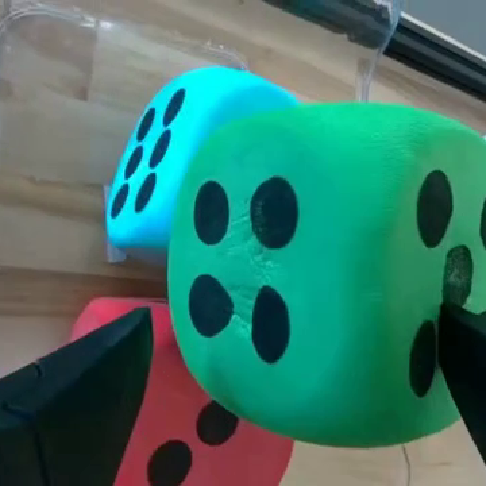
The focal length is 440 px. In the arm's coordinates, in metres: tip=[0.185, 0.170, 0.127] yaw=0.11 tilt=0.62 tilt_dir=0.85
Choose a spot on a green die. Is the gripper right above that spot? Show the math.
Green die: pixel (340, 276)
Spot straight below the gripper: (296, 323)
Offset right in the picture ≈ -0.003 m
Offset up in the picture ≈ 0.012 m
Picture right, in the arm's axes = (cos(yaw), sin(yaw)) = (cos(0.11), sin(0.11)) = (0.994, 0.110)
Picture up, in the arm's axes = (-sin(yaw), cos(yaw)) = (-0.110, 0.994)
Move = offset right × picture right + offset up × picture up = -0.003 × (0.994, 0.110) + 0.012 × (-0.110, 0.994) = (-0.004, 0.012) m
Goal = tip + move = (0.185, 0.170) + (-0.004, 0.012) = (0.181, 0.182) m
Length of the move = √((-0.004)² + 0.012²) = 0.013 m
Lined up (within 0.02 m)? 0.013 < 0.02, so yes
